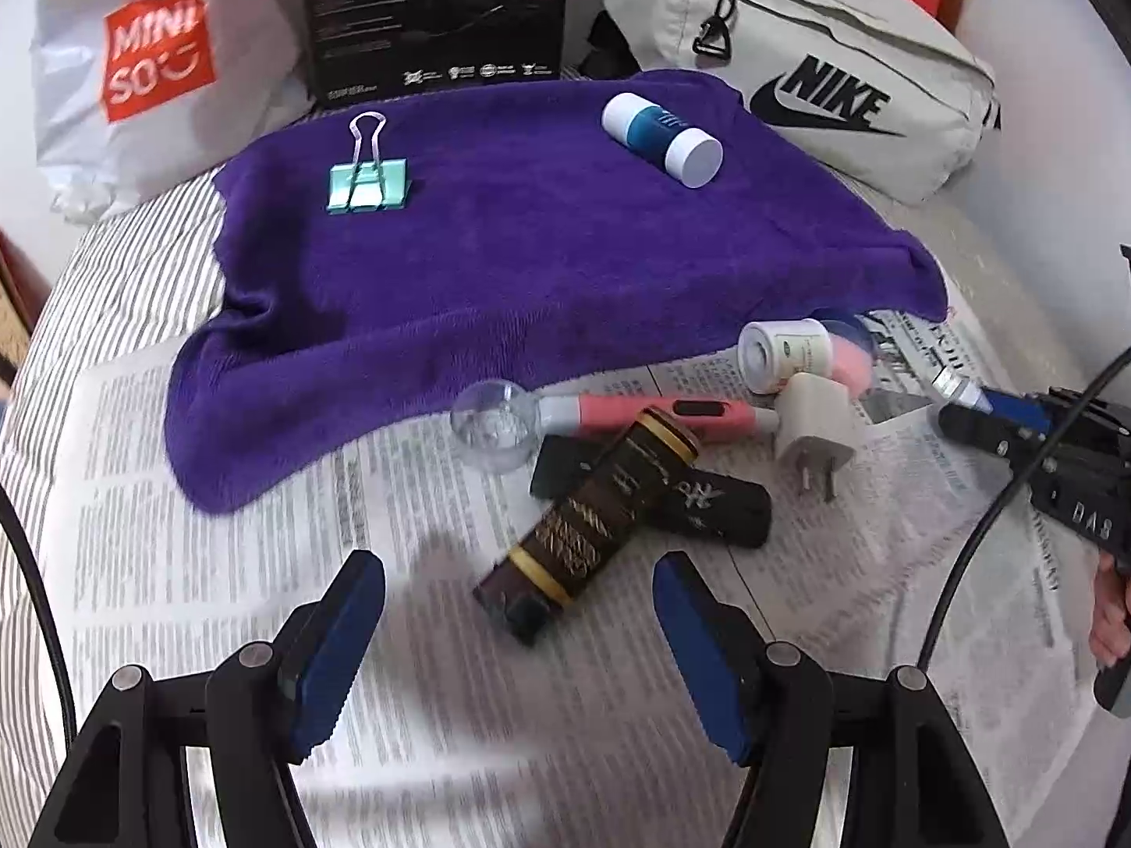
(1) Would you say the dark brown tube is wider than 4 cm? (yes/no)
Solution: no
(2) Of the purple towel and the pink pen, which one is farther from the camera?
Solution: Given the pink pen and the purple towel, the farther one from the lens is the purple towel.
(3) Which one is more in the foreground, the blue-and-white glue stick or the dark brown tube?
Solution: Between the blue-and-white glue stick and the dark brown tube, the lens is nearest to the dark brown tube.
